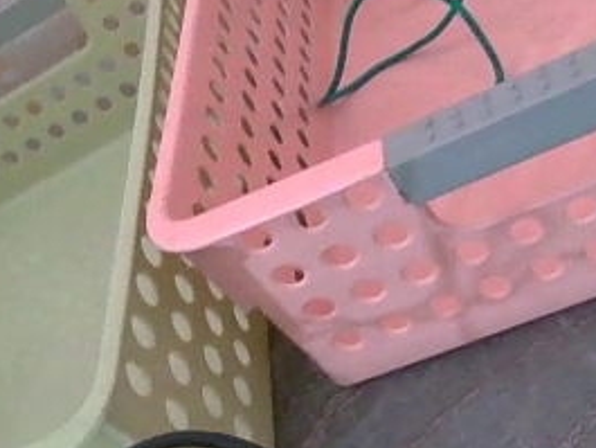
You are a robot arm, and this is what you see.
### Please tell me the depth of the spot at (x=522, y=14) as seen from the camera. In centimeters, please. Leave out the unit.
34.0

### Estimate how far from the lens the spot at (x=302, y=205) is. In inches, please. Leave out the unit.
7.7

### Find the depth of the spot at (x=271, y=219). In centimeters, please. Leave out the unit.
19.7

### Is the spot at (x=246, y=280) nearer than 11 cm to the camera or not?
No

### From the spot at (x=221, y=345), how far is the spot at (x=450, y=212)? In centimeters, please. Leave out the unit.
8.0

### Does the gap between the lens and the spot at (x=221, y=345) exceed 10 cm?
Yes

